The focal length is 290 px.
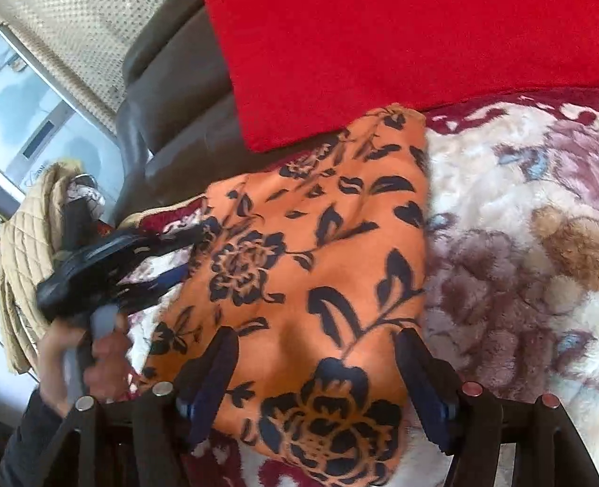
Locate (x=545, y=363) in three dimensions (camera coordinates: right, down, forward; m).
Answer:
(0.122, 0.060, 0.096)

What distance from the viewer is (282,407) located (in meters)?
0.12

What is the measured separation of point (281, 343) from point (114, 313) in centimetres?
13.8

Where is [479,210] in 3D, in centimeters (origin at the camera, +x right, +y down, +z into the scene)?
(12.6, -2.4, 17.5)

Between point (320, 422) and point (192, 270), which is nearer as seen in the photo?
point (320, 422)

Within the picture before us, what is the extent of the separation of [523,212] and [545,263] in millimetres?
43

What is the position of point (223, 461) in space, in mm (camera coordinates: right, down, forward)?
(-61, 170, 175)

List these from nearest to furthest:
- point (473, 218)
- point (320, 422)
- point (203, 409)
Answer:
point (203, 409) → point (320, 422) → point (473, 218)

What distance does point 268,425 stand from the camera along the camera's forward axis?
0.387 feet

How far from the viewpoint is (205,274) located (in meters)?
0.20

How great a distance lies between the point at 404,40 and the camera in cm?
24.0

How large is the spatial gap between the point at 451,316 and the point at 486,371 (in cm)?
4.1

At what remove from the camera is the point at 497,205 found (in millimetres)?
167

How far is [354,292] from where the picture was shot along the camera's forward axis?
0.428ft

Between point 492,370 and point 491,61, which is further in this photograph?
point 491,61

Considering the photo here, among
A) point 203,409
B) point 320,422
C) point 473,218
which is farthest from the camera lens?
point 473,218

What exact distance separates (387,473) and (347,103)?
33.8cm

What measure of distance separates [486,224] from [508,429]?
0.15 meters

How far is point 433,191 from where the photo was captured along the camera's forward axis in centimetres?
20.9

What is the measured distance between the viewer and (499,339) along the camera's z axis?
0.399 ft

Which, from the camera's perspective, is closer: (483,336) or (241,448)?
(483,336)

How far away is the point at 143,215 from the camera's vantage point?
66.5cm

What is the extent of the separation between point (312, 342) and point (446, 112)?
26.0 cm
